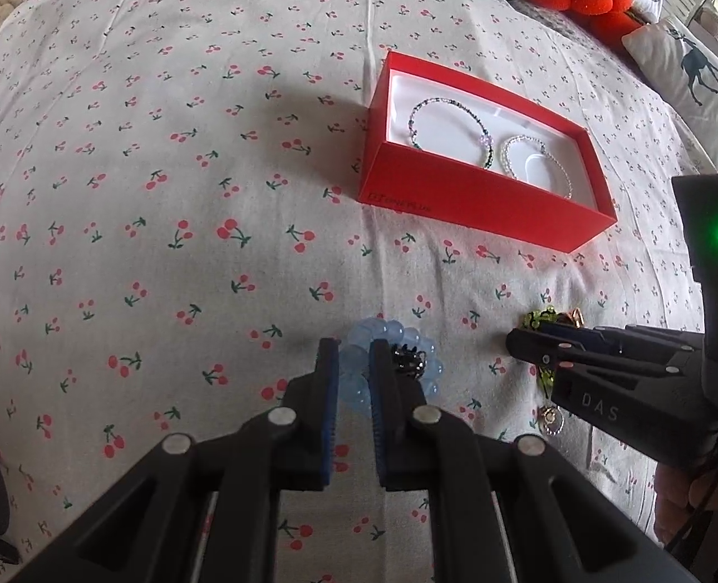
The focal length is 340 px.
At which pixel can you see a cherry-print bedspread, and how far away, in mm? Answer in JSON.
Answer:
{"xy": [143, 164], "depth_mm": 173}

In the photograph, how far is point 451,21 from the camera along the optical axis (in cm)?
29.0

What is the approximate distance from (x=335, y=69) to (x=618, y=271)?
297mm

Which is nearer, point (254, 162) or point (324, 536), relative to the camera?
point (324, 536)

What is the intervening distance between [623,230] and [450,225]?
0.696ft

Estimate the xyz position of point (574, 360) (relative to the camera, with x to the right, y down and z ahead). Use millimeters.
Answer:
(104, 36, 141)

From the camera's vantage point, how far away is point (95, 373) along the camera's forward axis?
130mm

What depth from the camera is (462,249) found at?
0.676ft

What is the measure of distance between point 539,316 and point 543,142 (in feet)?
0.444

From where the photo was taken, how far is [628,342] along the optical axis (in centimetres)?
15.1

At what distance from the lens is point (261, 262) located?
169 millimetres

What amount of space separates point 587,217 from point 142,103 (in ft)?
1.083

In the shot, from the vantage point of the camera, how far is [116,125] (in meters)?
0.181

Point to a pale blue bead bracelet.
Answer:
(360, 359)

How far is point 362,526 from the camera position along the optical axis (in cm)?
13.4

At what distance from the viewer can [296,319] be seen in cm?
16.5

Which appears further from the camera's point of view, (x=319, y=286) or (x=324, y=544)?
(x=319, y=286)

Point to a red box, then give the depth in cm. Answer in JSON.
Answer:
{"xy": [483, 207], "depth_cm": 19.4}

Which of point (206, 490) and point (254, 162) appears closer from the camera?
point (206, 490)

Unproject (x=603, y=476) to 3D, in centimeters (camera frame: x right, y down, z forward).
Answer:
(15.8, 12.4, 15.6)
